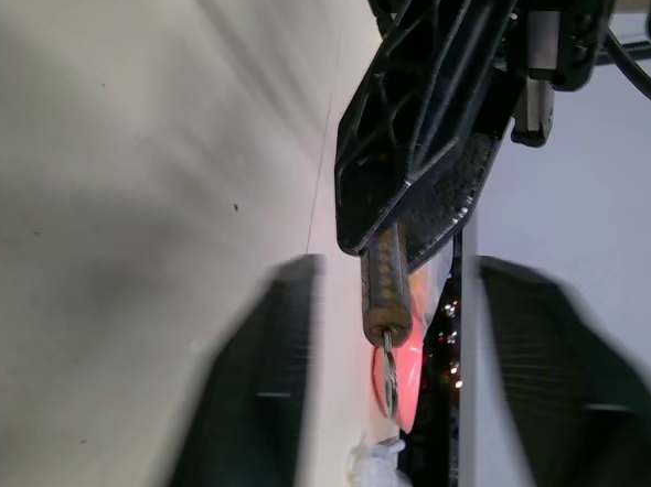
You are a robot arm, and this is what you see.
Which is at less depth: the surface at [171, 94] or the surface at [456, 220]?
a. the surface at [456, 220]
b. the surface at [171, 94]
Answer: a.
Calculate the distance from the surface at [456, 220] to the surface at [184, 68].
a. 7.0 cm
b. 11.3 cm
Answer: b.
Between the surface at [47, 369] and the surface at [233, 0], which is further from where the shot was taken?
a. the surface at [47, 369]
b. the surface at [233, 0]
Answer: b.
Depth estimate for the surface at [184, 68], please.
a. 16.0 cm
b. 8.6 cm
Answer: a.
What's the depth of the surface at [428, 182] in this frame?
a. 17.2 cm
b. 8.9 cm
c. 2.4 cm
d. 4.6 cm
Answer: b.
From the camera, how far is the surface at [366, 288]?
a. 9.3 cm
b. 14.7 cm
c. 23.3 cm
d. 36.8 cm
Answer: a.
